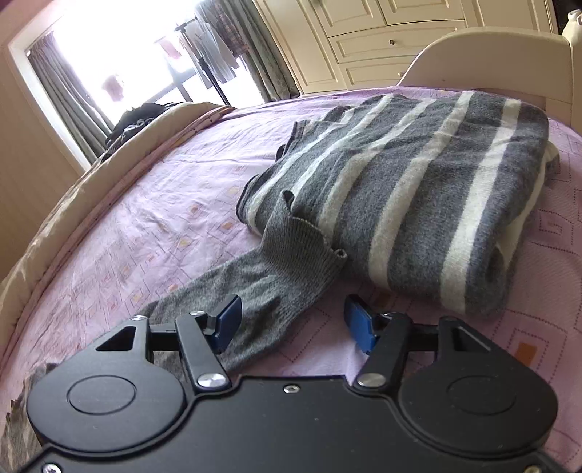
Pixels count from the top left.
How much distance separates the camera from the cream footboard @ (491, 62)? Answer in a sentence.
The cream footboard @ (491, 62) lies at roughly 9.6 in from the camera.

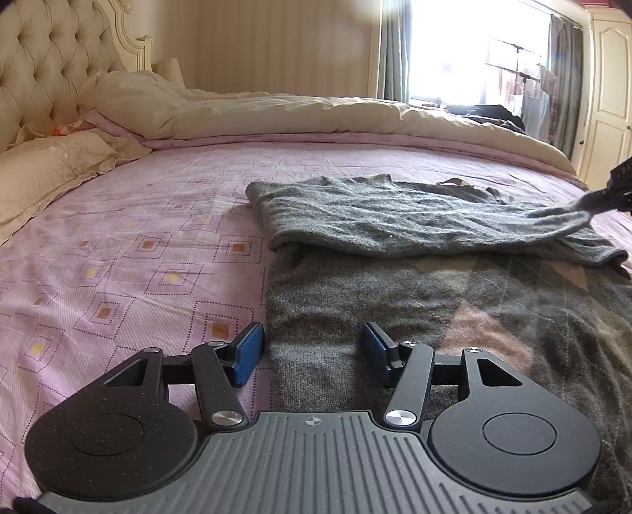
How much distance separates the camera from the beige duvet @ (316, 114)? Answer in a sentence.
The beige duvet @ (316, 114) lies at roughly 26.0 in from the camera.

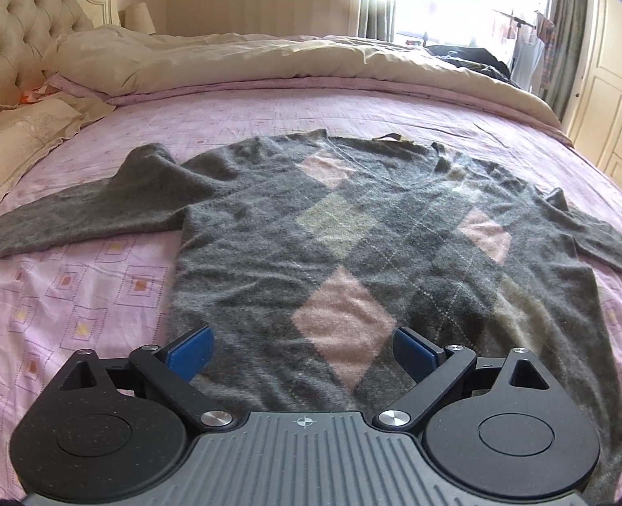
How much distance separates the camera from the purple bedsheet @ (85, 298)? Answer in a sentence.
The purple bedsheet @ (85, 298) lies at roughly 7.3 in from the camera.

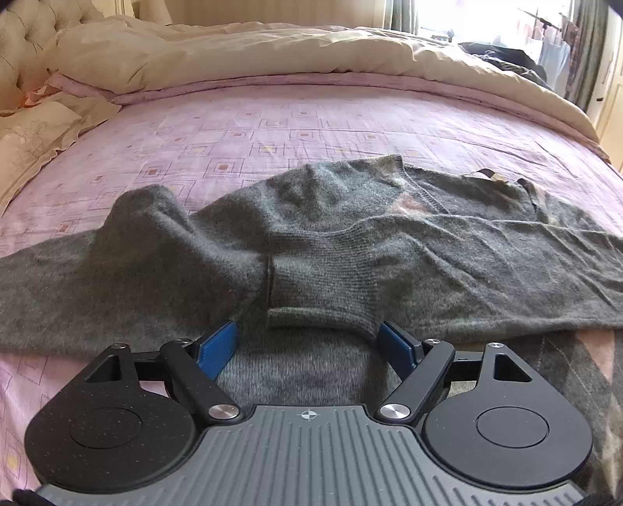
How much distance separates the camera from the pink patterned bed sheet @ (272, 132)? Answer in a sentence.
The pink patterned bed sheet @ (272, 132) lies at roughly 13.1 in from the camera.

